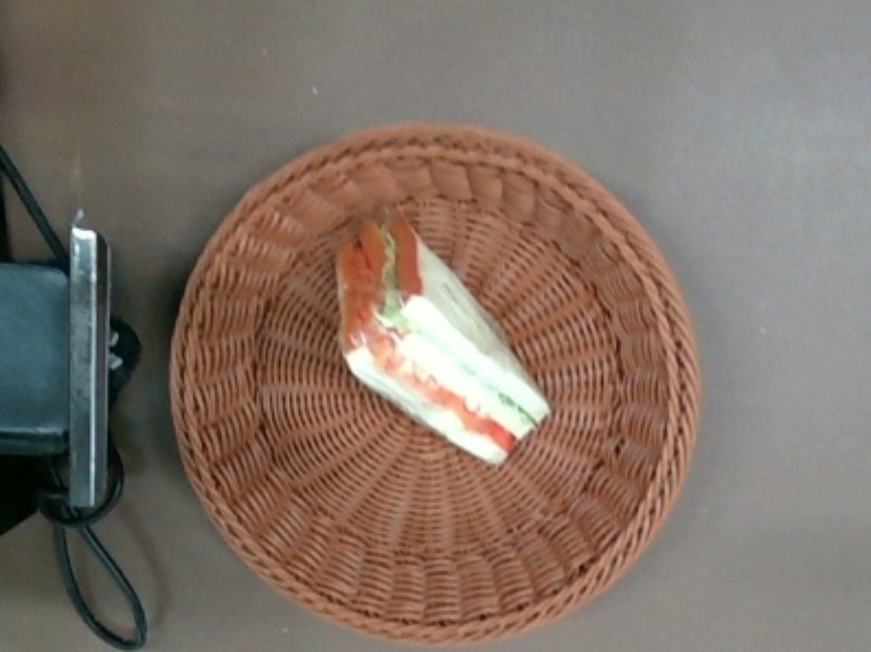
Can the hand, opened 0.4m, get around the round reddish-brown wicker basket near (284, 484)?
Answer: Yes
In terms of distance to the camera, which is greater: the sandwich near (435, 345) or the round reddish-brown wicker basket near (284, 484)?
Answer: The round reddish-brown wicker basket
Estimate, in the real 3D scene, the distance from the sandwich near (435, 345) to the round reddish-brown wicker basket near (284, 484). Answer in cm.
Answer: ~18.7cm
